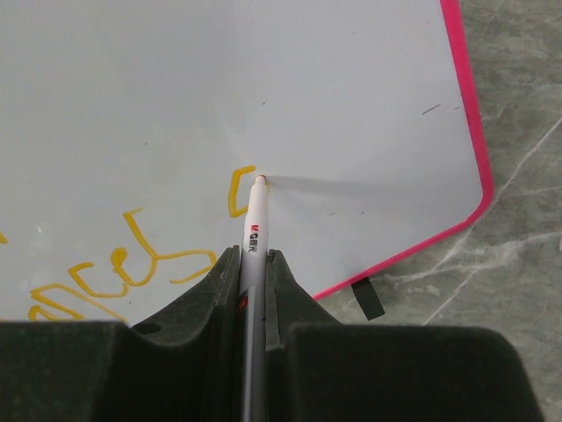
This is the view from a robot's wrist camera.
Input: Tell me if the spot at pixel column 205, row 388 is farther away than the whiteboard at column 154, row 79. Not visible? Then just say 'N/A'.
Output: Nope.
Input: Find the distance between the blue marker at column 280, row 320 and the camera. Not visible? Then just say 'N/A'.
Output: N/A
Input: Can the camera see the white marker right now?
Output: Yep.
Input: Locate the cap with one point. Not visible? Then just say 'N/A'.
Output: N/A
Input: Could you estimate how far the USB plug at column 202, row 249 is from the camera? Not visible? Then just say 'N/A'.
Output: N/A
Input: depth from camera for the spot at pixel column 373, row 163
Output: Around 20.3 cm.
